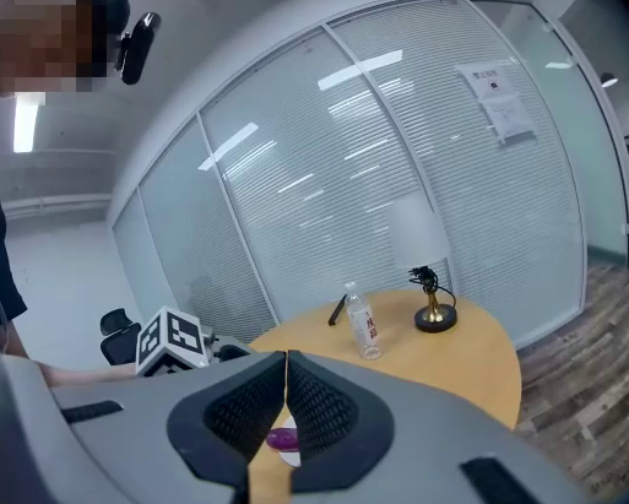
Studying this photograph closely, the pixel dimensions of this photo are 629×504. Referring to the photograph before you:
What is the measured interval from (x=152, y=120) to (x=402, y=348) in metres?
2.609

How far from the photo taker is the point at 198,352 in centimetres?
17.4

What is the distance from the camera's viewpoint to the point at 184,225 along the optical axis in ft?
4.396

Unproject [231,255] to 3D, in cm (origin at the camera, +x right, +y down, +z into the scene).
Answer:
(-60.4, 2.3, 125.9)

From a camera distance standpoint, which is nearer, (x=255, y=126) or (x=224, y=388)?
(x=224, y=388)

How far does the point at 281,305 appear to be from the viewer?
1208 mm

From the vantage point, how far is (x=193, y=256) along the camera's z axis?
1.363 m

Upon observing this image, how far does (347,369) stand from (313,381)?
0.019 meters

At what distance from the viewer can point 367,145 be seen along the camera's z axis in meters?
0.920

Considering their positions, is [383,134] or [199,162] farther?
[199,162]

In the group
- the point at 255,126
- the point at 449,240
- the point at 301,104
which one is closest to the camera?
the point at 449,240

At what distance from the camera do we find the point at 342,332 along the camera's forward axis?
675mm

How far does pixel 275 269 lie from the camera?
118.1 cm

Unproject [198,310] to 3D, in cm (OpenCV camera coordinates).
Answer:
(-106.5, 54.0, 145.1)

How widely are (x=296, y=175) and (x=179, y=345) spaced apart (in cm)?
105.2

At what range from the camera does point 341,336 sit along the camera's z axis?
654 millimetres

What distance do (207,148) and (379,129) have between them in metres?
1.180

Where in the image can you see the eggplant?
(282, 438)
